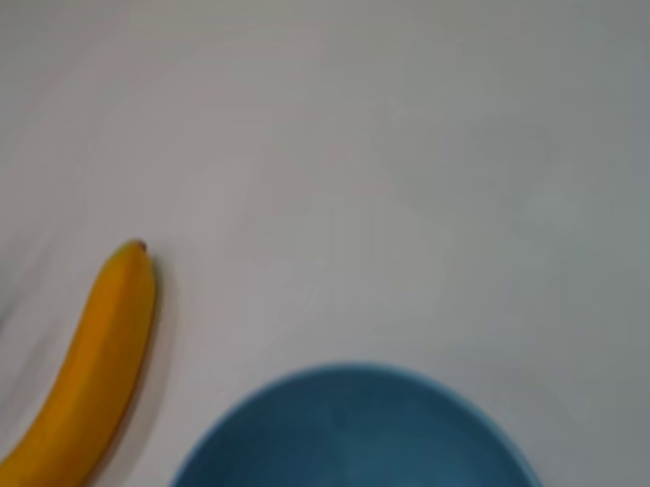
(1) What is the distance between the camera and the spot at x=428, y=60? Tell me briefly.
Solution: Roughly 16.5 inches from the viewpoint.
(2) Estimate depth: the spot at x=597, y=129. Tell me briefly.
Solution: The depth is 13.5 inches.
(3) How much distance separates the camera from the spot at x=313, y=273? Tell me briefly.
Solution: Roughly 13.9 inches.
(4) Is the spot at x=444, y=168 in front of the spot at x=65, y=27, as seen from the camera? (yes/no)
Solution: yes
